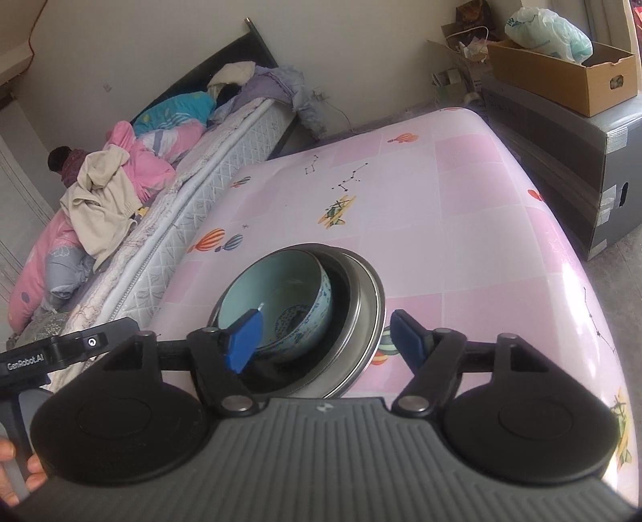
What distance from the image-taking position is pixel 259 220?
1.750 ft

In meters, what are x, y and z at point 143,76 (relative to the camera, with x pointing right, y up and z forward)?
(-1.393, 1.303, 1.727)

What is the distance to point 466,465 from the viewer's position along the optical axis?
0.04 metres

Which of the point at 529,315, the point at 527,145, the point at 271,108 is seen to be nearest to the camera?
the point at 529,315

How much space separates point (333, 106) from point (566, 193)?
4.963 feet

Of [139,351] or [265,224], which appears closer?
[139,351]

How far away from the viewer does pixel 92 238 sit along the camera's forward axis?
32.71 inches

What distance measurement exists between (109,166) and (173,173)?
27.9cm

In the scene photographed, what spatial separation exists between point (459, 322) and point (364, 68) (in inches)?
68.68

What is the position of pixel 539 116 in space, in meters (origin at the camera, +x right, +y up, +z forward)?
(0.563, 0.341, 0.588)

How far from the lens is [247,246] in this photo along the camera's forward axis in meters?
0.49

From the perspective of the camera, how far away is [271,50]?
1.56 meters

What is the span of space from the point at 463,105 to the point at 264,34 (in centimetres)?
123.9

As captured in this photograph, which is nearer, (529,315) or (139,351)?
(139,351)

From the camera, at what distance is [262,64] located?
5.269ft

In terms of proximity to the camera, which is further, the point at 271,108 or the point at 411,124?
the point at 271,108

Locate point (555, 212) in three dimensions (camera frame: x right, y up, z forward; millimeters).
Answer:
(682, 99, 697)

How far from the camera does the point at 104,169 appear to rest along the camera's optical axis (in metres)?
0.85

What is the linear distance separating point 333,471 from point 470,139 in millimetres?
489

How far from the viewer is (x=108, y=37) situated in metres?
1.47

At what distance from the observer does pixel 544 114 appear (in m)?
0.56

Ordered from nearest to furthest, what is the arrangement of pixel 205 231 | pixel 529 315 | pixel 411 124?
pixel 529 315 → pixel 411 124 → pixel 205 231

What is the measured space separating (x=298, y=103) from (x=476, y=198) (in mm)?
1373
